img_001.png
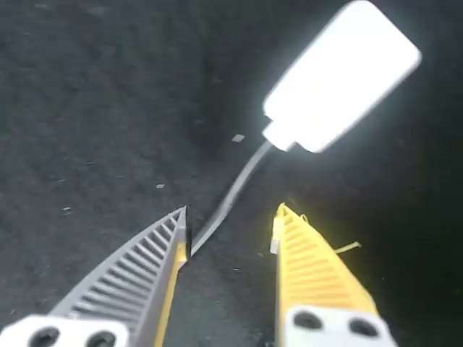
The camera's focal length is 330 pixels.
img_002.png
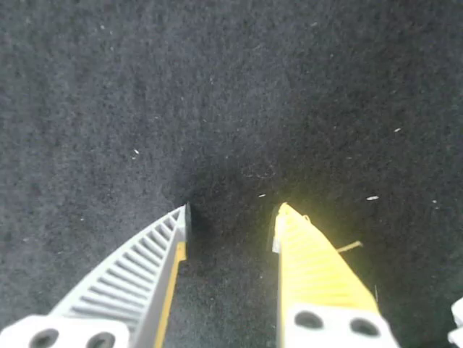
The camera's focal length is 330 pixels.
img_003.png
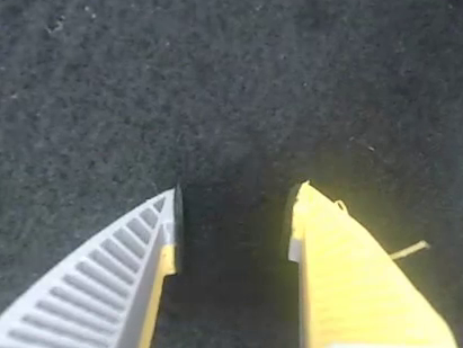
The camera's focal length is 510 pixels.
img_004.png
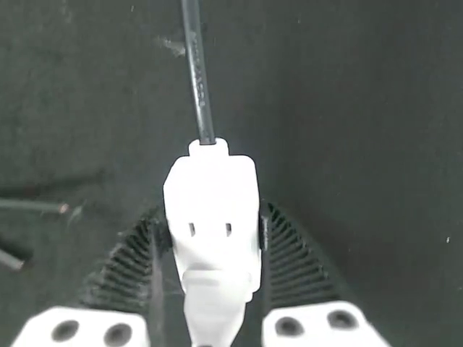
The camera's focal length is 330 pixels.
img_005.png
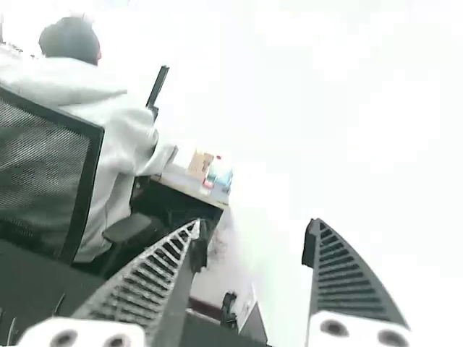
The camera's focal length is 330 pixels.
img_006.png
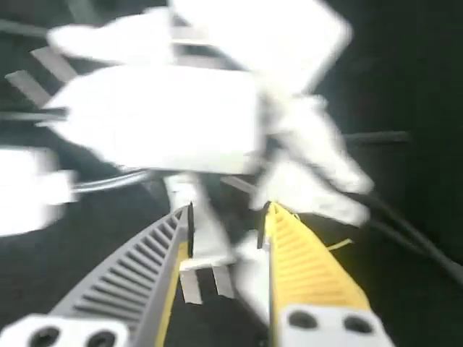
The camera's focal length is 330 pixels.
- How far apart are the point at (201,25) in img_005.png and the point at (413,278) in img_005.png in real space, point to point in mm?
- approx 2082 millimeters
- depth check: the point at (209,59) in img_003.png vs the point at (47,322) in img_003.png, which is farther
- It's the point at (209,59) in img_003.png.
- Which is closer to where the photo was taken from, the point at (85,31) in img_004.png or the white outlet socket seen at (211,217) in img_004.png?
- Pretty sure it's the white outlet socket seen at (211,217) in img_004.png.
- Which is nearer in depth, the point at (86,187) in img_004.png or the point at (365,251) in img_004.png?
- The point at (86,187) in img_004.png, I think.
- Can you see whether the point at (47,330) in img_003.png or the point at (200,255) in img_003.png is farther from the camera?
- It would be the point at (200,255) in img_003.png.
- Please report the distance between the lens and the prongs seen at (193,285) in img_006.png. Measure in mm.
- The camera is 135 millimeters from the prongs seen at (193,285) in img_006.png.
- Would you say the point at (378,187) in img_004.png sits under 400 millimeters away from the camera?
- yep
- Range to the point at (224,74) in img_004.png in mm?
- The camera is 170 millimeters from the point at (224,74) in img_004.png.
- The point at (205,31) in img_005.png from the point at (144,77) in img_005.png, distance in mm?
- Just about 536 millimeters.
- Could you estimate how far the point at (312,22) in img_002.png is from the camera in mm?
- 104 millimeters.
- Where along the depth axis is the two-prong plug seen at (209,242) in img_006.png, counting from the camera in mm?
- Roughly 132 millimeters from the viewpoint.
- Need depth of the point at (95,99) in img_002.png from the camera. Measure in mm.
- Looks like 108 millimeters.
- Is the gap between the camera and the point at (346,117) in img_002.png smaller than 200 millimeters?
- yep
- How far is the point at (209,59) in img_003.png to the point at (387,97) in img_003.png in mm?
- Around 40 millimeters, point to point.
